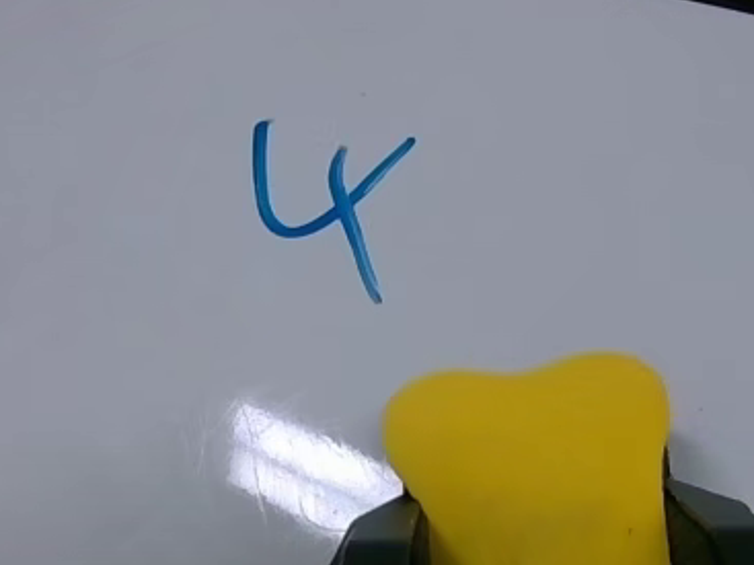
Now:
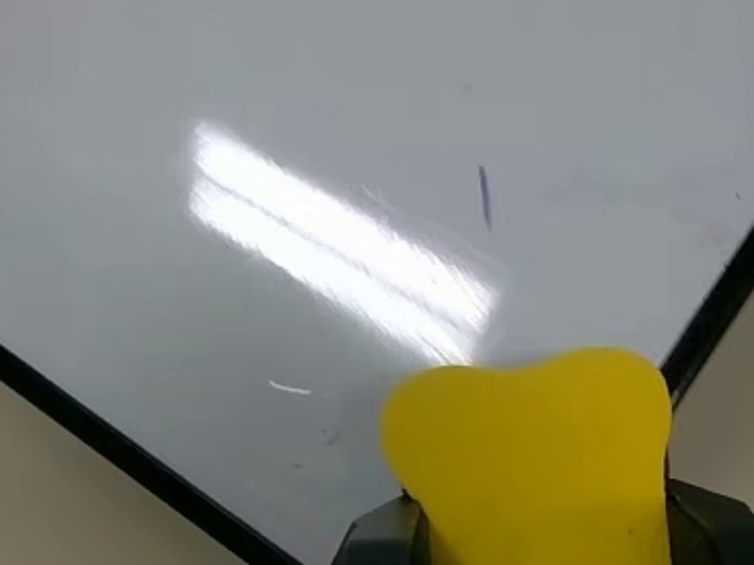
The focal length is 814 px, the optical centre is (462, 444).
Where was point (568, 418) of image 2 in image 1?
moved
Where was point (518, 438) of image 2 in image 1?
moved
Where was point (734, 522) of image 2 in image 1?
on the gripper
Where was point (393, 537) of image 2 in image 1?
on the gripper
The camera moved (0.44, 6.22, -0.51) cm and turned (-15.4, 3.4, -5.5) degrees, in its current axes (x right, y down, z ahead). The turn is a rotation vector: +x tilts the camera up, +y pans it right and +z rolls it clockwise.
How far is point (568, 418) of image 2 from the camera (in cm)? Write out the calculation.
Match in image 1: it moved, so can't triangulate
Depth by eye ≈ 9.7 cm
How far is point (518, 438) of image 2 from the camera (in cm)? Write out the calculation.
Match in image 1: it moved, so can't triangulate
Depth by eye ≈ 9.5 cm
